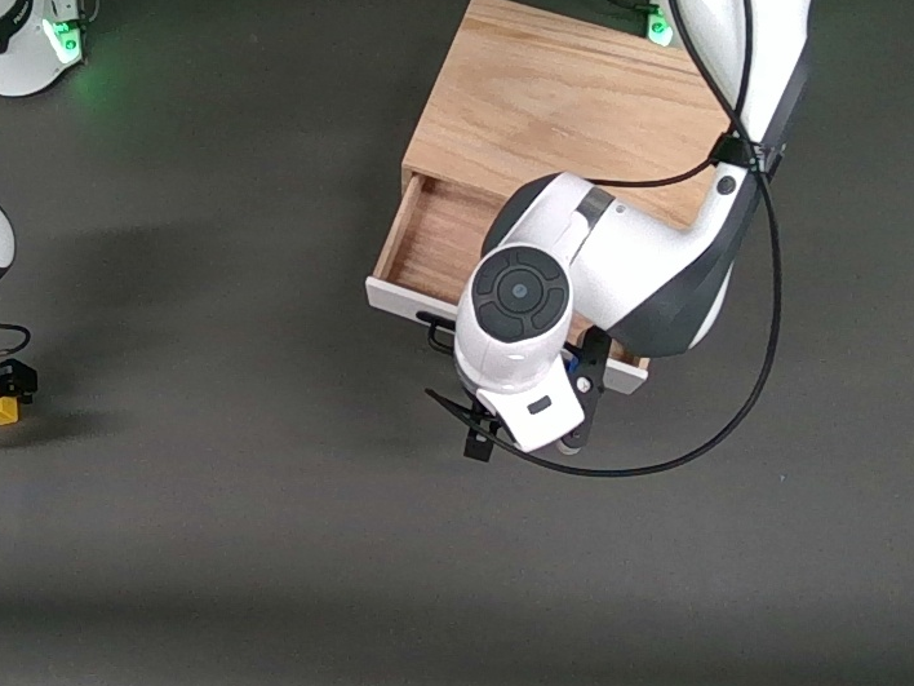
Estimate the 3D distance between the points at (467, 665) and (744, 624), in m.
0.32
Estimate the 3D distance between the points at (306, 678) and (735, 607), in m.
0.50
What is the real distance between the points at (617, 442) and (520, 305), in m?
0.53
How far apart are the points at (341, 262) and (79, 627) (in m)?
0.56
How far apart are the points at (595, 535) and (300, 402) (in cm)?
39.7
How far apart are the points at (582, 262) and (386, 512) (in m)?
0.50
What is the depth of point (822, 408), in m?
1.05
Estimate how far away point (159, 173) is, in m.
1.21
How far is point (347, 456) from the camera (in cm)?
105.9
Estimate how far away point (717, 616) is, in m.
0.97
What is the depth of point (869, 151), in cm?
117.2
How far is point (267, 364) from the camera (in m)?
1.10
